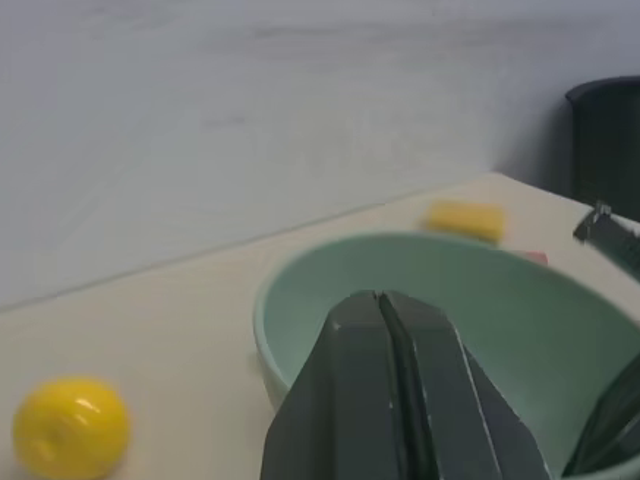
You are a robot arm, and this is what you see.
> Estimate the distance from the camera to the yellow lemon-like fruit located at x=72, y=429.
33.5 centimetres
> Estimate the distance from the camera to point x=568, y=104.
97.0 centimetres
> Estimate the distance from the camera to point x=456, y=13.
77.8 centimetres
